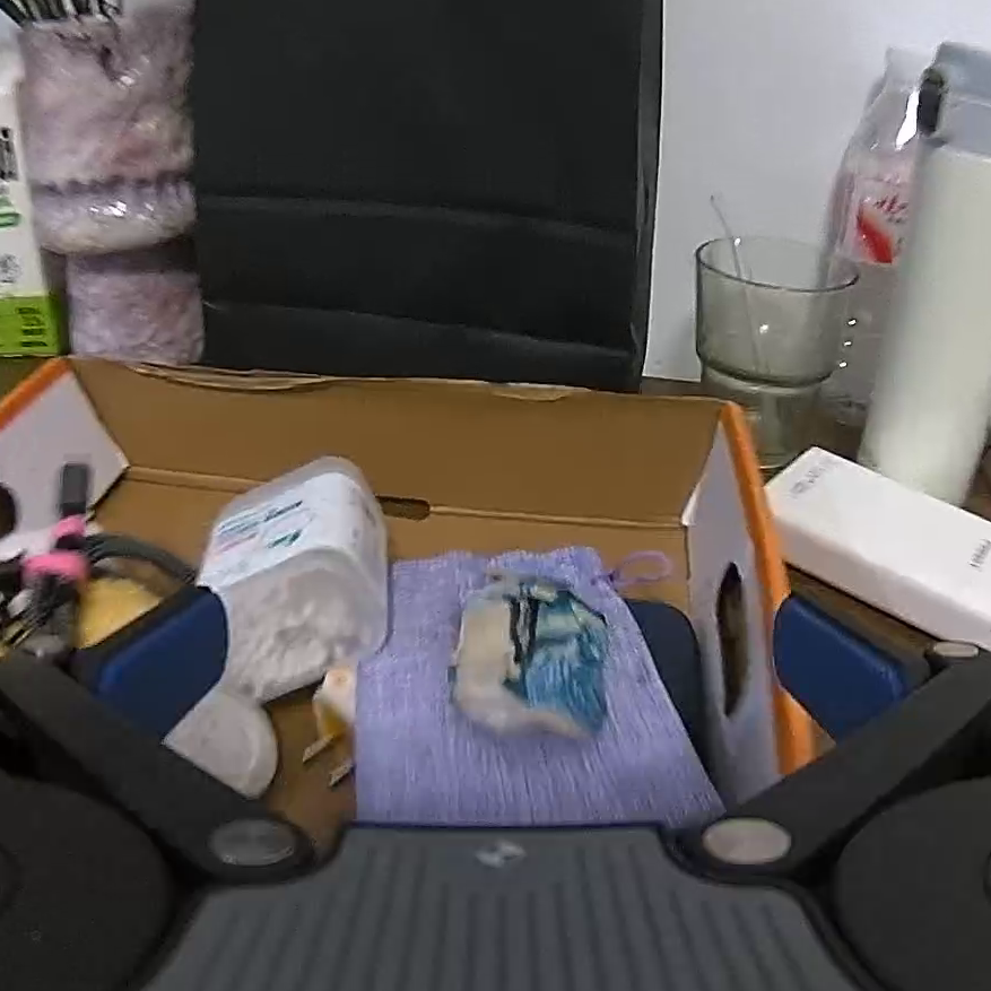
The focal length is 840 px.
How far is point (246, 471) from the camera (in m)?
0.41
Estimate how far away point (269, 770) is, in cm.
25.3
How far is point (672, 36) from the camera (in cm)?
46.1
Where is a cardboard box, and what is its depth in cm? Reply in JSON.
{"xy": [474, 466], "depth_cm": 39.1}
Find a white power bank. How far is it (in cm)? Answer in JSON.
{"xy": [950, 572], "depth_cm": 31.8}
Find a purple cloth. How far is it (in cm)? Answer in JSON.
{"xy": [429, 766], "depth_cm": 22.2}
